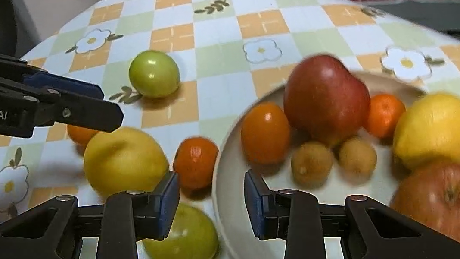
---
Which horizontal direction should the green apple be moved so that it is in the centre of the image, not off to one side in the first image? Right.
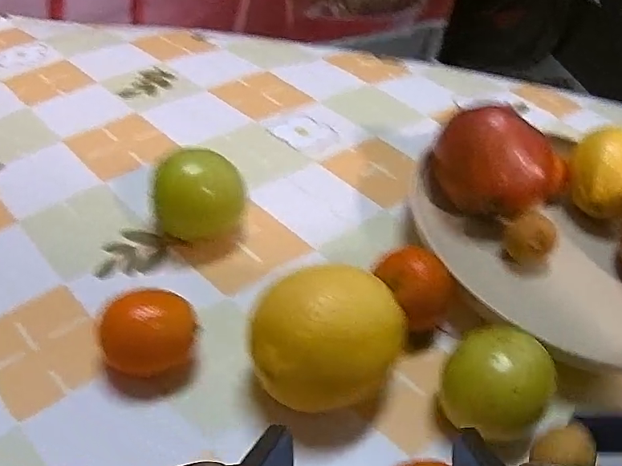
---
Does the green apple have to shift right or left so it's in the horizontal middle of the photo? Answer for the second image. Right.
